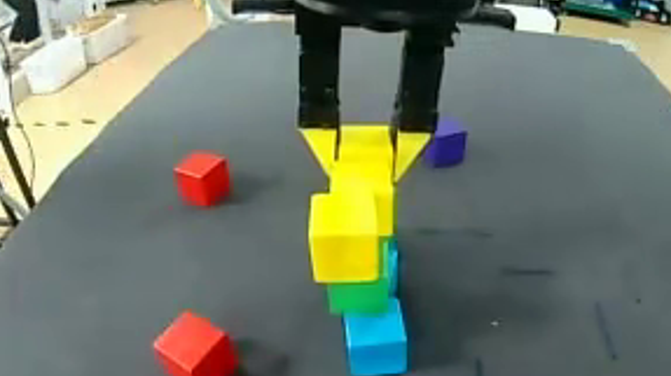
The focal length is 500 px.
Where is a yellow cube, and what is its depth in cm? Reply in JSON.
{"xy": [344, 218], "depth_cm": 21.8}
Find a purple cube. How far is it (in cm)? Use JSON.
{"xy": [447, 148], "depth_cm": 40.6}
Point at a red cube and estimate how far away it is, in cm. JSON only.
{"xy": [192, 349], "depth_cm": 22.9}
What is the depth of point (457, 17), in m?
0.16
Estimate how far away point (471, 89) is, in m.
0.54
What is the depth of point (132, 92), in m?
2.37
